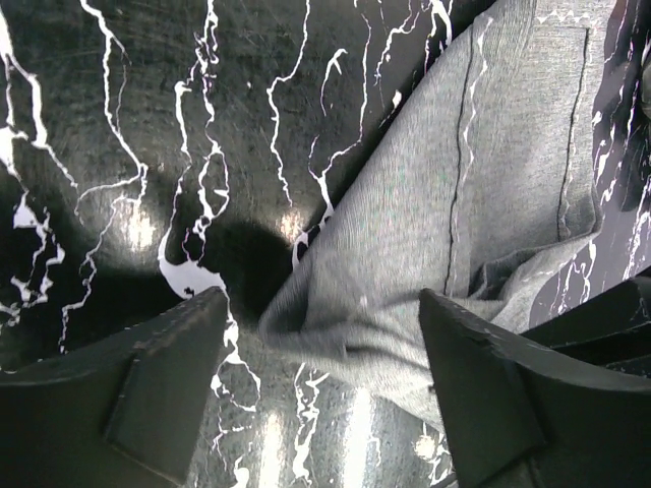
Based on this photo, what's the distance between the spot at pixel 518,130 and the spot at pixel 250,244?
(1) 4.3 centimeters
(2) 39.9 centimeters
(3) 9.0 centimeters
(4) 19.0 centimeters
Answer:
4
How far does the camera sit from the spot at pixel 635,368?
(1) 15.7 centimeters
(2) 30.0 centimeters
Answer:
1
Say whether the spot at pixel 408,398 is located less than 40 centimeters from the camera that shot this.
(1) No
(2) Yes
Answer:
2
